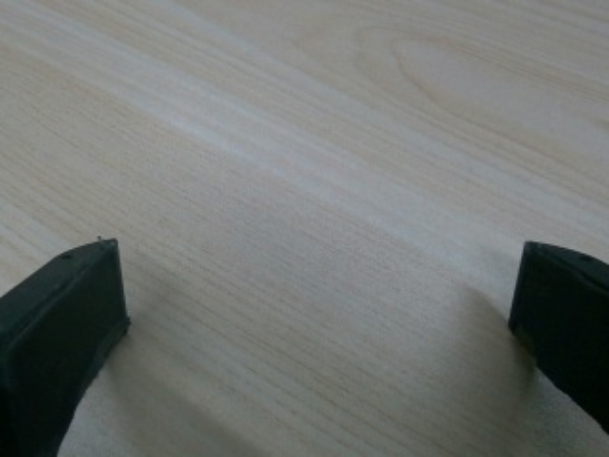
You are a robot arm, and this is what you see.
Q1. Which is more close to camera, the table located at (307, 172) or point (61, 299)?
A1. Point (61, 299)

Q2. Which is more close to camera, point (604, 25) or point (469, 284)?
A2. Point (469, 284)

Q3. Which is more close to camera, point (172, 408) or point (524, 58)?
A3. Point (172, 408)

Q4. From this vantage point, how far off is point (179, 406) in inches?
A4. Roughly 3 inches

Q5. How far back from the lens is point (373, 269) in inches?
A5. Roughly 4 inches

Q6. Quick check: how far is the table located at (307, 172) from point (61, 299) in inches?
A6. Roughly 3 inches

